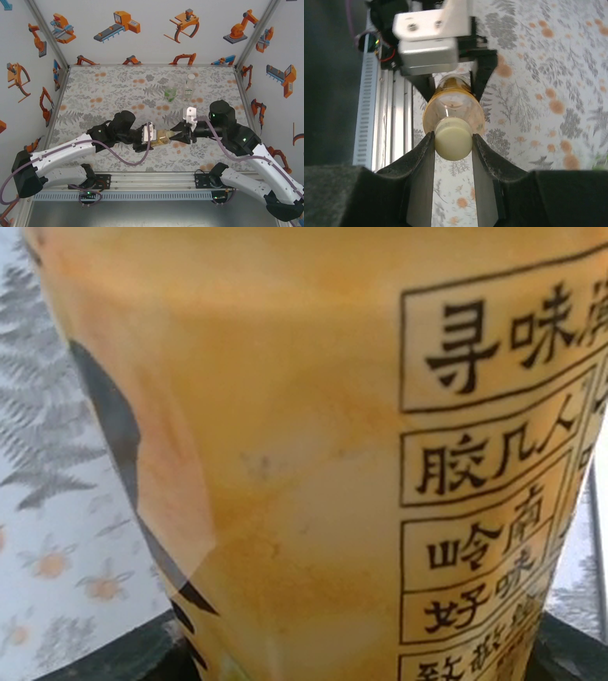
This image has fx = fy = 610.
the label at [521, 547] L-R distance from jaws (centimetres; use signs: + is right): 1.5
